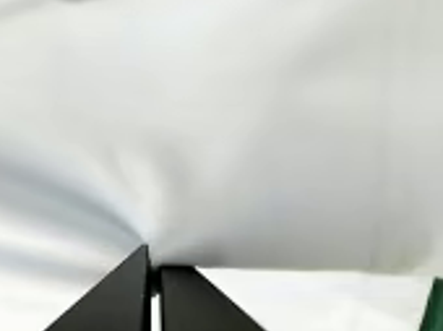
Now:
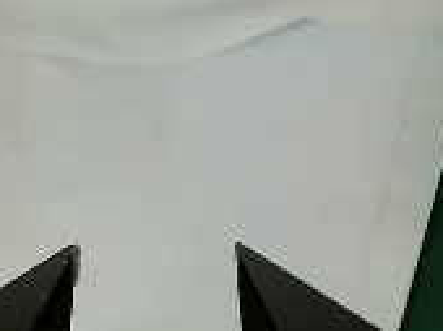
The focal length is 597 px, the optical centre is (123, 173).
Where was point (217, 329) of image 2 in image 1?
out of view
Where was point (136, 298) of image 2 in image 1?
out of view
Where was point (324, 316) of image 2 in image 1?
on the gripper
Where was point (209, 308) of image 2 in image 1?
out of view
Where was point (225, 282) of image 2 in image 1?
out of view
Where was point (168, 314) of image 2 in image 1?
out of view
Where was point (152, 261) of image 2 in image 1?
out of view
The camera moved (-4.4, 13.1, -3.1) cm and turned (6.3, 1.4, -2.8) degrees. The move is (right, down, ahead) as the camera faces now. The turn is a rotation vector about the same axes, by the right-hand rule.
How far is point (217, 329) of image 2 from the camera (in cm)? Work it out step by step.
Same point in image 1: out of view, so can't triangulate
Depth ~ 34.2 cm
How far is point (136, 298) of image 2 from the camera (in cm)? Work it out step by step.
Same point in image 1: out of view, so can't triangulate
Depth ~ 35.5 cm
